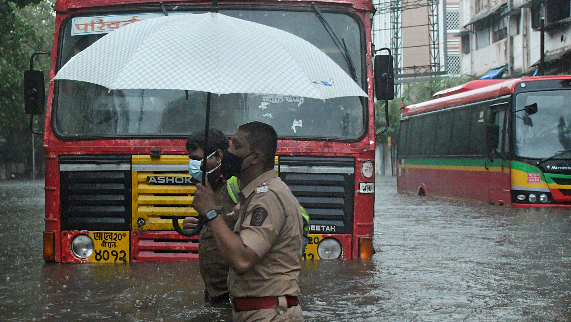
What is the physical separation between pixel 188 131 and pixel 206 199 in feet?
10.4

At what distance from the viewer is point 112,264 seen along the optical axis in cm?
780

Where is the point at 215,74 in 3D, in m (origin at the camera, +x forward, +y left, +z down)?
(4.92, 0.39, -0.49)

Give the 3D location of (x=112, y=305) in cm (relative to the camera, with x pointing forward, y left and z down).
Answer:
(636, 126, 105)

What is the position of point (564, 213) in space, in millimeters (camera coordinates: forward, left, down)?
(14711, -4750, 898)

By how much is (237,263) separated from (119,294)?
269 cm

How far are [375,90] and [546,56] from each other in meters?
27.9

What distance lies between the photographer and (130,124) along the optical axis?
7.70m

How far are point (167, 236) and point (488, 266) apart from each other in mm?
3214

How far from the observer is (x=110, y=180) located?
25.3ft

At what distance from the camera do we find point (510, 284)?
737 centimetres

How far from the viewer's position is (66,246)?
7727 mm

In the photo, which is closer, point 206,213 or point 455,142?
point 206,213

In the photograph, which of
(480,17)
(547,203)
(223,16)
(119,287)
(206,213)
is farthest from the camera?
(480,17)

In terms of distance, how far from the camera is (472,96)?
19166 millimetres

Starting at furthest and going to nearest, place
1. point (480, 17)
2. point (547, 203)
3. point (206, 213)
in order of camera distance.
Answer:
1. point (480, 17)
2. point (547, 203)
3. point (206, 213)

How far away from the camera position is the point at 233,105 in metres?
7.61

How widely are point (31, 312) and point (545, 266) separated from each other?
194 inches

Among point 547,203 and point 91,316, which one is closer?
point 91,316

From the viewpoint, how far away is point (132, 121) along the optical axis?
25.3 feet

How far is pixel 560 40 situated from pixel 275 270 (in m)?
30.9

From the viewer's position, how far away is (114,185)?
304 inches
